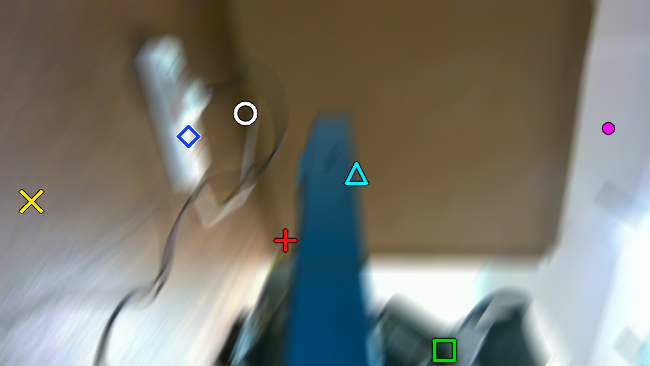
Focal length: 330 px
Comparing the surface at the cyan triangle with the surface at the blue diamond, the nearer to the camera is the surface at the blue diamond.
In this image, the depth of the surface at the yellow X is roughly 29cm.
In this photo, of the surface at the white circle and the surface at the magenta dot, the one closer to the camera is the surface at the white circle.
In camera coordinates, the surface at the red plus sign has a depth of 105cm.
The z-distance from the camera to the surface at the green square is 17cm.
